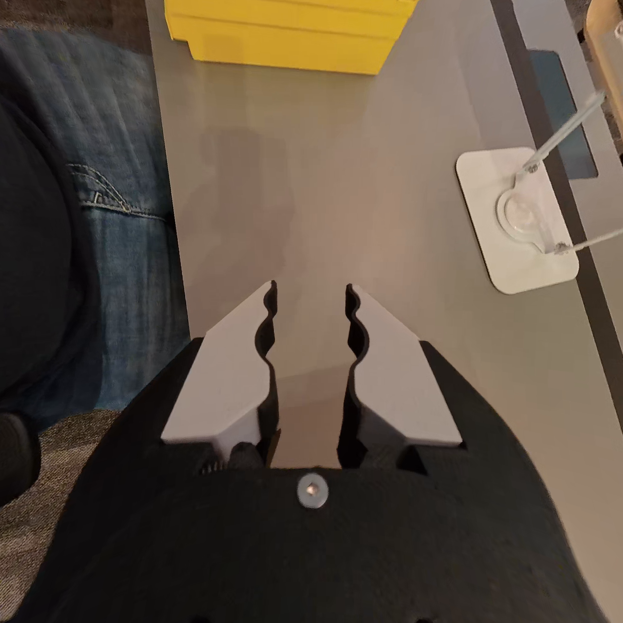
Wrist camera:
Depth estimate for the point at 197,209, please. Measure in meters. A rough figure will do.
Somewhere near 0.32 meters.
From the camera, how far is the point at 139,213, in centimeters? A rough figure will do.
Roughly 33 centimeters from the viewpoint.
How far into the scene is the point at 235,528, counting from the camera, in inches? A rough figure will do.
It's 2 inches away.
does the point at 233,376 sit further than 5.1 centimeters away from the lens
yes
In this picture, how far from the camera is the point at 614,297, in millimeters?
About 421 millimeters from the camera.
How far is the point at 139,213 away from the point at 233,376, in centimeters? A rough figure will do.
Just about 35 centimeters.
